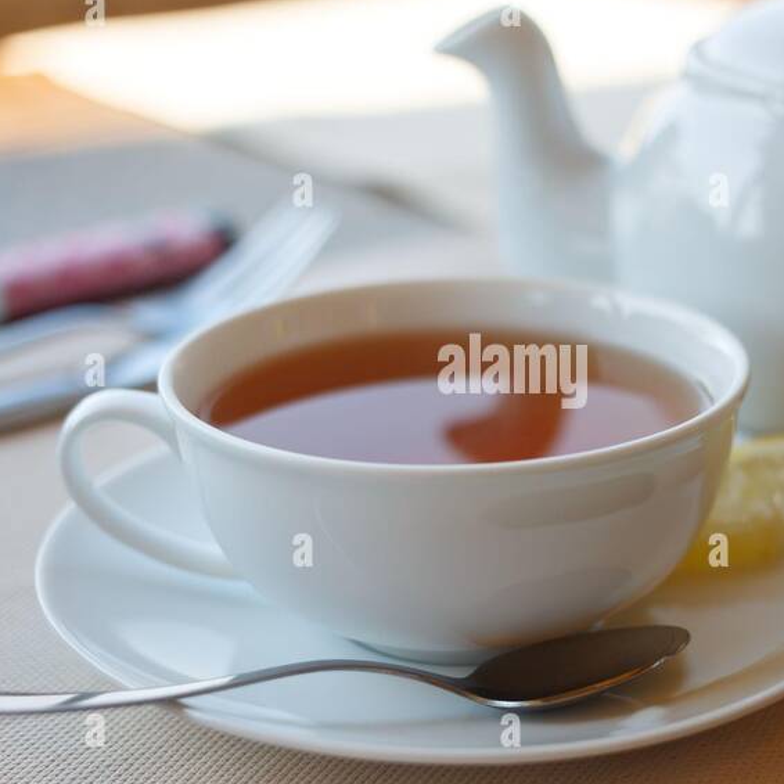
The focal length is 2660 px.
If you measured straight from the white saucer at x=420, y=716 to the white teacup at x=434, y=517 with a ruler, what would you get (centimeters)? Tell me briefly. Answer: Somewhere around 3.7 cm.
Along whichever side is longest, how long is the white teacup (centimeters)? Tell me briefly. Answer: 11.5 cm or so.
